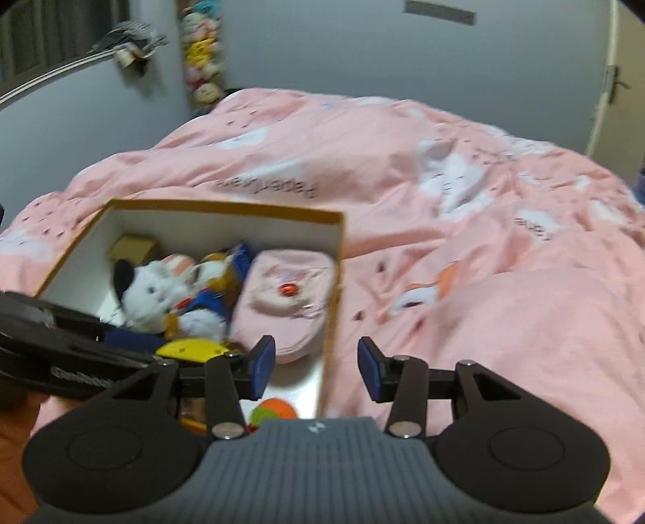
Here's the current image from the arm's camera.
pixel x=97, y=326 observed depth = 16 cm
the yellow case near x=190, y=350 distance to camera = 19 cm
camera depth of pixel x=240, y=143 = 56 cm
